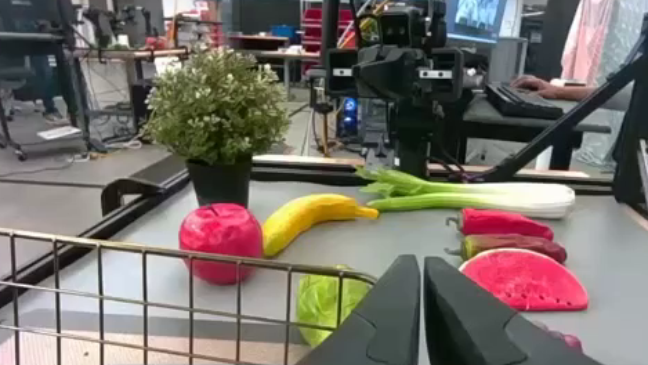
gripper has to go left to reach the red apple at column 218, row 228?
yes

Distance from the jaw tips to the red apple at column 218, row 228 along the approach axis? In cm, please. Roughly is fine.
24 cm

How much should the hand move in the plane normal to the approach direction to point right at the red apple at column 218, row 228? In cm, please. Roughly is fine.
14 cm to the left, then 9 cm down

